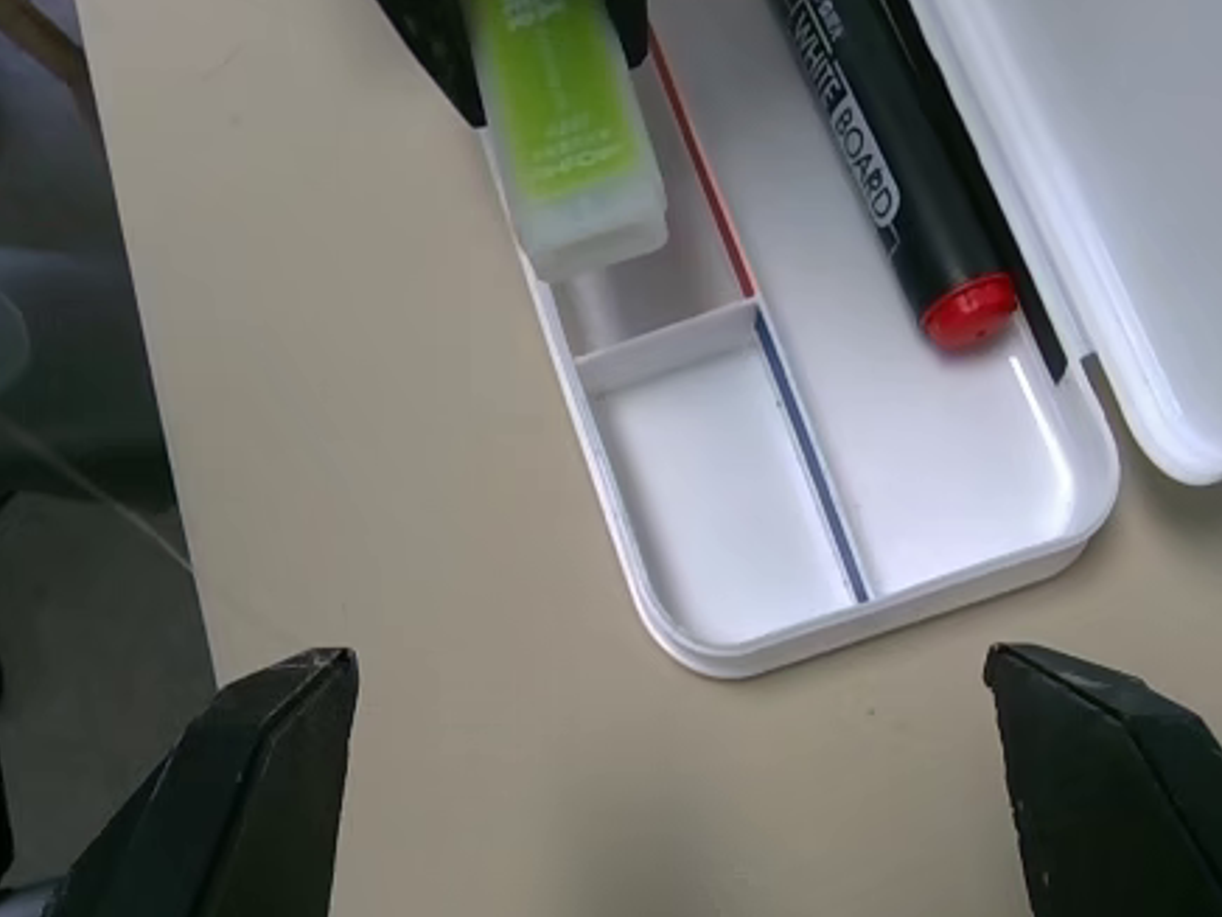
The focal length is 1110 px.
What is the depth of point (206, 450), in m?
0.226
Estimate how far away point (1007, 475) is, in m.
0.199
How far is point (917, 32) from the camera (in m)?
0.211
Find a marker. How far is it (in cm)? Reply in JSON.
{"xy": [951, 273], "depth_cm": 19.8}
